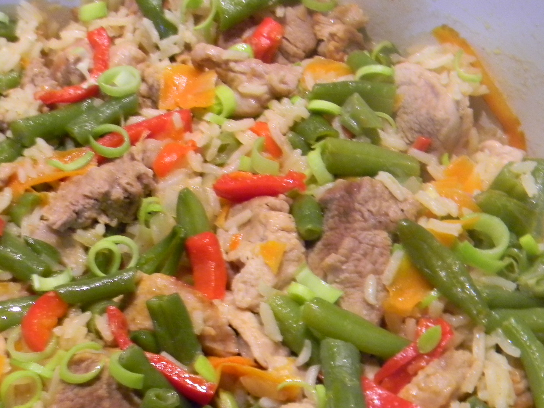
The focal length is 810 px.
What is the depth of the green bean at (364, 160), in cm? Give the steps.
Edge pixels: (322, 158), (418, 161)
Physical span ≈ 3.2 cm
Span in pixels = √((418 − 322)² + (161 − 158)²) = 96 px
Depth = focal length × physical span / span in pixels = 810 × 3.2 / 96 = 27.0 cm
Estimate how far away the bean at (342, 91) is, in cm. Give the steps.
Edge pixels: (314, 85), (395, 99)
Physical span ≈ 2.8 cm
Span in pixels = √((395 − 314)² + (99 − 85)²) = 82 px
Depth = focal length × physical span / span in pixels = 810 × 2.8 / 82 = 27.7 cm
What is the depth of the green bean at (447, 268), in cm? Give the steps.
Edge pixels: (398, 224), (498, 324)
Physical span ≈ 4.4 cm
Span in pixels = √((498 − 398)² + (324 − 224)²) = 141 px
Depth = focal length × physical span / span in pixels = 810 × 4.4 / 141 = 25.3 cm
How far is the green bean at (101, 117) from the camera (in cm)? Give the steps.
Edge pixels: (72, 137), (136, 95)
Physical span ≈ 2.7 cm
Span in pixels = √((136 − 72)² + (137 − 95)²) = 77 px
Depth = focal length × physical span / span in pixels = 810 × 2.7 / 77 = 28.4 cm
